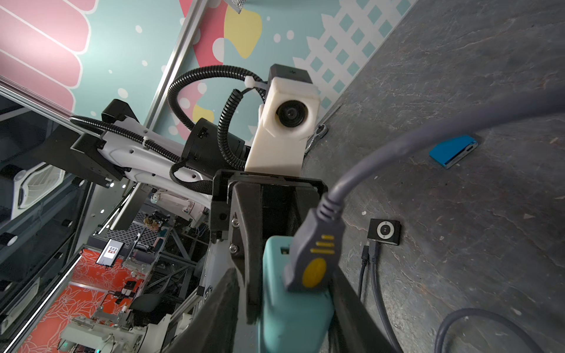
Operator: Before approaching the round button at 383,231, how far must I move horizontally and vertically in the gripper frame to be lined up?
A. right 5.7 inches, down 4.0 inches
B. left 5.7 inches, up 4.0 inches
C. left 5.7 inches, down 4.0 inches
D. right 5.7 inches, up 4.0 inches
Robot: A. right 5.7 inches, down 4.0 inches
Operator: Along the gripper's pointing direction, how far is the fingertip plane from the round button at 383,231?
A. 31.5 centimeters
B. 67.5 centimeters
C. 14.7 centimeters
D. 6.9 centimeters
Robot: C. 14.7 centimeters
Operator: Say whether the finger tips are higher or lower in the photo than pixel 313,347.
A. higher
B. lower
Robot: A. higher
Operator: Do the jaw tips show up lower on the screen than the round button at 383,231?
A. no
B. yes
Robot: B. yes
